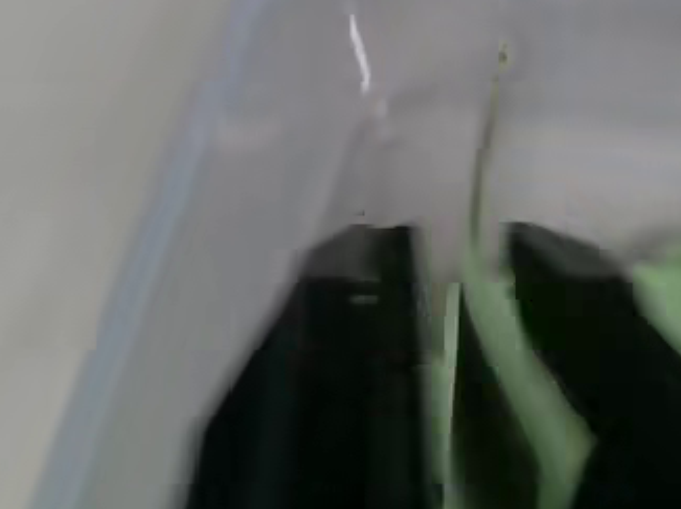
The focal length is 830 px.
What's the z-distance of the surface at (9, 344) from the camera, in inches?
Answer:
8.2 in
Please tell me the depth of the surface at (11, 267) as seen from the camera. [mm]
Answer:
217 mm
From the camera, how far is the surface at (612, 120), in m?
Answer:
0.193 m
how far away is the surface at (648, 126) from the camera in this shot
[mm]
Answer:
189 mm
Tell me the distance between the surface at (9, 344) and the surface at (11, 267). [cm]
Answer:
2.1 cm
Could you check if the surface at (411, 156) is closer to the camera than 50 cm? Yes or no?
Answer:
yes
